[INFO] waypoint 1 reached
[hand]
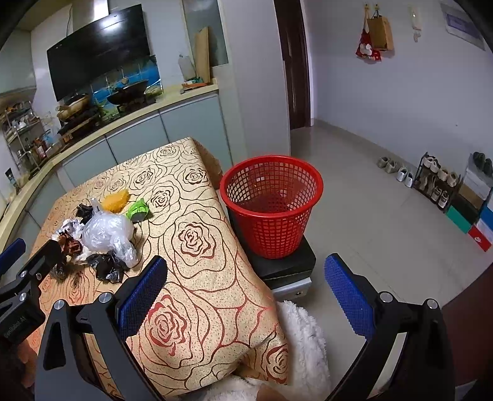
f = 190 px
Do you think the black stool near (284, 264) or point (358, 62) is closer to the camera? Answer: the black stool near (284, 264)
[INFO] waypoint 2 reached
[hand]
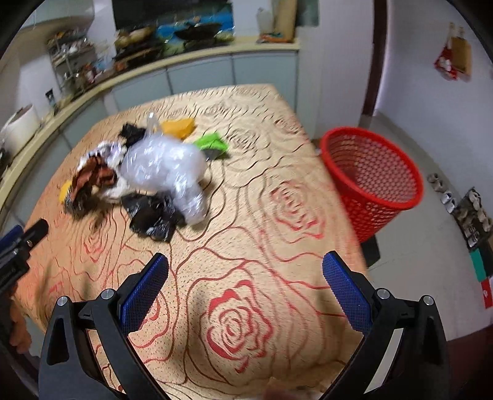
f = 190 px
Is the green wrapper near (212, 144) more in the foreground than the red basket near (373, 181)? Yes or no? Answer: yes
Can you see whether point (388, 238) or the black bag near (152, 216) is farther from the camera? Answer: point (388, 238)
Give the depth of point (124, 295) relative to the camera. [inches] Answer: approximately 2.6 inches
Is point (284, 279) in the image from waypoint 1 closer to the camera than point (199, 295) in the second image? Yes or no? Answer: no
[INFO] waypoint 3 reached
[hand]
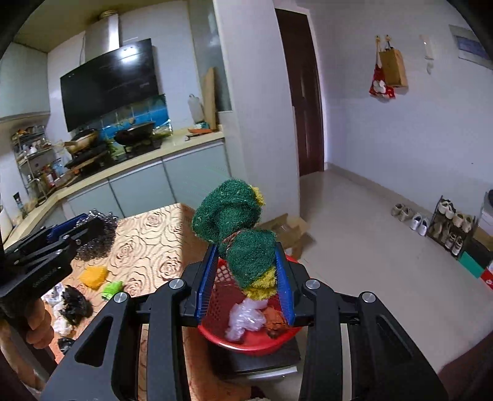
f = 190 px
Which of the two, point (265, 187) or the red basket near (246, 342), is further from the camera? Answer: point (265, 187)
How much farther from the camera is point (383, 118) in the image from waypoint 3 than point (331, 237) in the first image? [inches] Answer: 8.3 inches
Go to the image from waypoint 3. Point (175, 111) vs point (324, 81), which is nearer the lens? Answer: point (175, 111)
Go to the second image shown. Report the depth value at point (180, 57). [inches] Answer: approximately 29.4 inches
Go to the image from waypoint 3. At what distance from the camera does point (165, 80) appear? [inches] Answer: approximately 47.5 inches
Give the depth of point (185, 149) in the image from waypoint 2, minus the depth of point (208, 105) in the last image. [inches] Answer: -33.5 inches
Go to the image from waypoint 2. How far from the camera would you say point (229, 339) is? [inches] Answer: approximately 4.9 inches
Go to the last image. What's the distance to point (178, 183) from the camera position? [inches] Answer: approximately 42.8 inches
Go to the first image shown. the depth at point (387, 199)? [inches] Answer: approximately 46.1 inches
